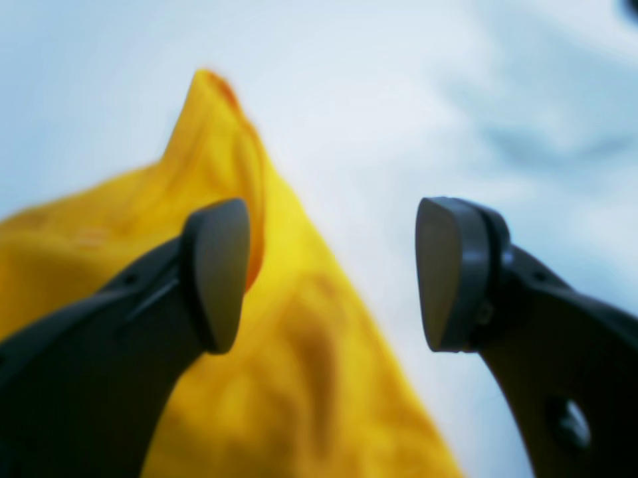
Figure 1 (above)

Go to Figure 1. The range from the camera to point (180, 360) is 8.8 cm.
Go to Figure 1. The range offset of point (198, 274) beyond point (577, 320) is 2.4 cm.
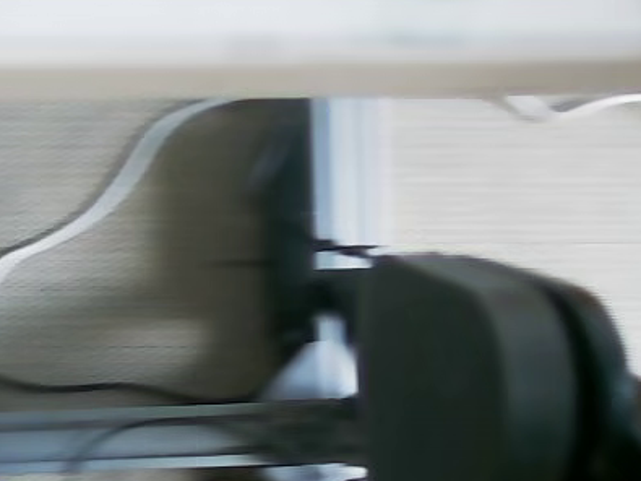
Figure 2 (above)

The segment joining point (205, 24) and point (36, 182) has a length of 82.8 cm.
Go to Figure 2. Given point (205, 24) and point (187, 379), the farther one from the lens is point (187, 379).
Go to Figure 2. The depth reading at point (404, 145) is 113.4 cm.
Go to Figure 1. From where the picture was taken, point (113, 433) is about 6.9 cm away.
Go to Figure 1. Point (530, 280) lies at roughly 7.2 cm from the camera.
